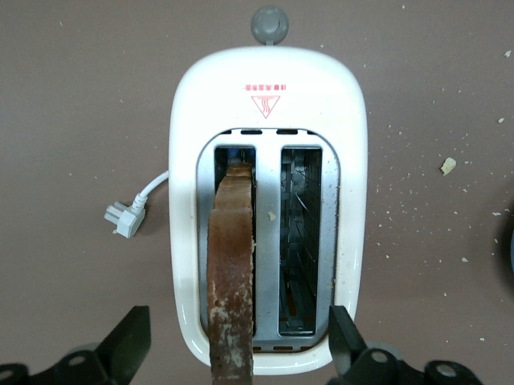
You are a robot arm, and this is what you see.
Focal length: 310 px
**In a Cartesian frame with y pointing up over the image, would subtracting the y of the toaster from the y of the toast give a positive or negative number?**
Negative

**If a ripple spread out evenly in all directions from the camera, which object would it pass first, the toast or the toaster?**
The toast

